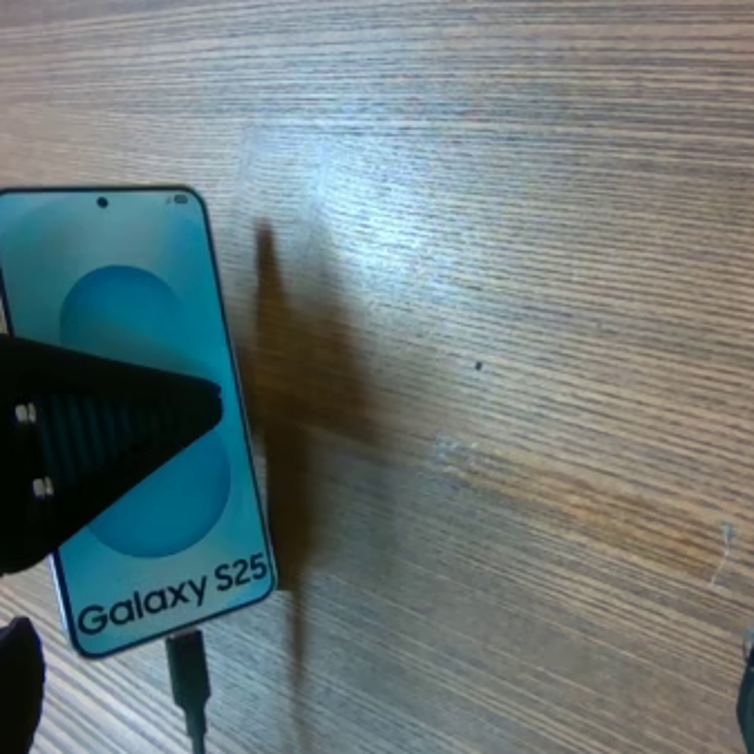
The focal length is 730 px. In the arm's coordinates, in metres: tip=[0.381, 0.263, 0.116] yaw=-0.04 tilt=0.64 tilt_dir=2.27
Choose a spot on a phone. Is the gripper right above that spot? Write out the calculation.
Phone: at (99, 249)
Where the gripper would land: (591, 536)
Offset right in the picture ≈ -0.134 m
Offset up in the picture ≈ 0.084 m
Picture right, in the arm's axes = (cos(yaw), sin(yaw)) = (cos(-0.04), sin(-0.04)) = (0.999, -0.040)
Picture up, in the arm's axes = (-sin(yaw), cos(yaw)) = (0.040, 0.999)
Move = offset right · picture right + offset up · picture up = -0.134 · (0.999, -0.040) + 0.084 · (0.040, 0.999) = (-0.131, 0.089) m
Goal = tip + move = (0.381, 0.263) + (-0.131, 0.089) = (0.250, 0.352) m
Distance to move = √((-0.131)² + 0.089²) = 0.158 m
Lined up (within 0.02 m)? 0.158 ≥ 0.02, so no
